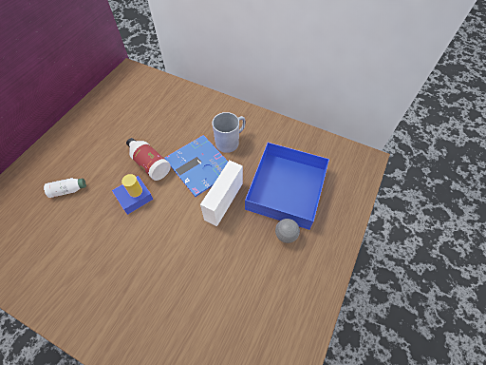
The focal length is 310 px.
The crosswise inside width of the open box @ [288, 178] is 19 cm.
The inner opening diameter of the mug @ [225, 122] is 8 cm.
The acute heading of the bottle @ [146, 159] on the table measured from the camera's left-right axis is 44°.
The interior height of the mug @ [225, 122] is 10 cm.
